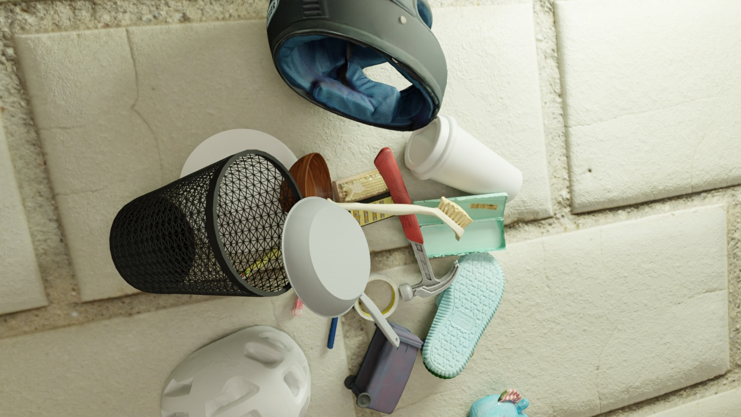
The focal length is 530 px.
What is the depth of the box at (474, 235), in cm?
105.9
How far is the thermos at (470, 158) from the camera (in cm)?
103.6
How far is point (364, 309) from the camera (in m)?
1.057
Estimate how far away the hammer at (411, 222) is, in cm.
101.8
